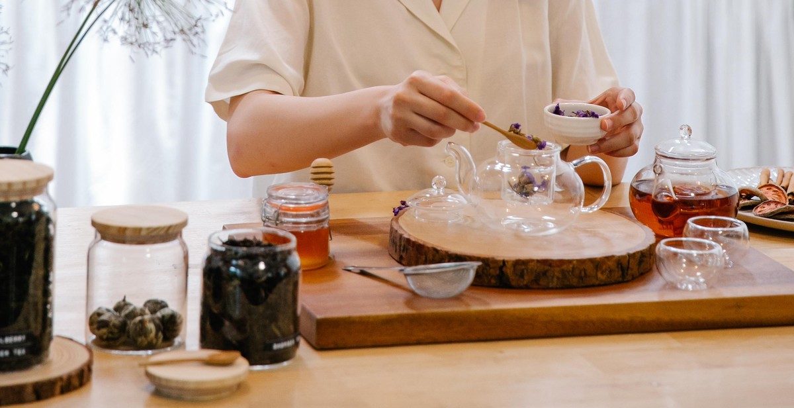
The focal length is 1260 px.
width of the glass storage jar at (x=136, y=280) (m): 0.078
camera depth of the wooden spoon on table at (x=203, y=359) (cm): 96.5
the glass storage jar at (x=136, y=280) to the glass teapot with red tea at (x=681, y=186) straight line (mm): 609
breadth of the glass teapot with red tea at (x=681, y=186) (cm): 10.2
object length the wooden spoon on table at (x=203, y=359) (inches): 3.0
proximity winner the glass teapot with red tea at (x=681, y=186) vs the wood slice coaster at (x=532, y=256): wood slice coaster
